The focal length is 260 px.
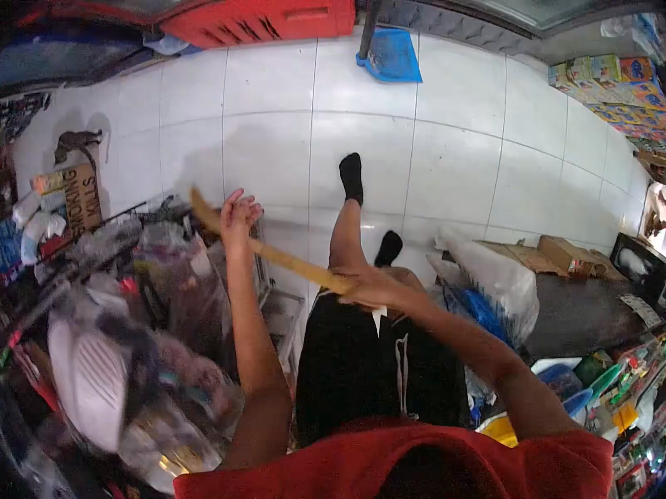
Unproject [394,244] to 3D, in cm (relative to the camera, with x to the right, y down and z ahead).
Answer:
(26.7, -2.1, 109.0)

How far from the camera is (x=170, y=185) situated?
1.043 m

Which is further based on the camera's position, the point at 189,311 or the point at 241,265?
the point at 189,311

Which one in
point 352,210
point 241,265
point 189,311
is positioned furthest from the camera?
point 352,210

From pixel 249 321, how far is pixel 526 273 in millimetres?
640

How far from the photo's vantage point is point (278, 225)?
115.5cm

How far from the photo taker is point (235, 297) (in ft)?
1.250

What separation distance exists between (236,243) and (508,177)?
1.123m

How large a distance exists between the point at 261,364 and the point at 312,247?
0.817 metres

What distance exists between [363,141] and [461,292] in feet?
2.095

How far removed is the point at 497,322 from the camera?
1.630ft

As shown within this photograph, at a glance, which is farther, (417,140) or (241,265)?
(417,140)

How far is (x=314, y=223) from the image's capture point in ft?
3.595

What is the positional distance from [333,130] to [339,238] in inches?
18.30

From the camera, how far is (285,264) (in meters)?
0.573

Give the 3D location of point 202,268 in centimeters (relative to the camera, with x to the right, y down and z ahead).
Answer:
(-29.0, 4.3, 51.6)

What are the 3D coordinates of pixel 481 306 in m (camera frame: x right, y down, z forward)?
(0.368, 0.143, 0.549)

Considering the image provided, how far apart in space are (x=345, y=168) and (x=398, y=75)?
17.16 inches

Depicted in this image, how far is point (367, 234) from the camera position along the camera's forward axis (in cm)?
108.0

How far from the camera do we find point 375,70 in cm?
77.4

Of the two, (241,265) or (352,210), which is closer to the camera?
(241,265)

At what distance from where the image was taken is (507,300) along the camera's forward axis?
0.504 metres

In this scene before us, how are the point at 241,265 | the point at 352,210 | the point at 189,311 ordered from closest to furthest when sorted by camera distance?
1. the point at 241,265
2. the point at 189,311
3. the point at 352,210
